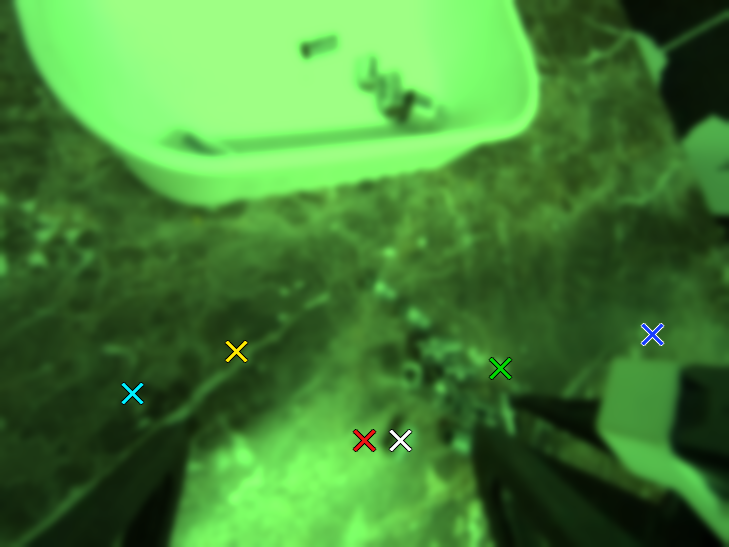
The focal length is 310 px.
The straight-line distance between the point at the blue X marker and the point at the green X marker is twenty centimetres.
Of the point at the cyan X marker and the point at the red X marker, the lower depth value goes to the point at the cyan X marker.
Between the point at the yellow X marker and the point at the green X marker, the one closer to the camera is the point at the yellow X marker.
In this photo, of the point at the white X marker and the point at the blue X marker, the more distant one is the point at the blue X marker.
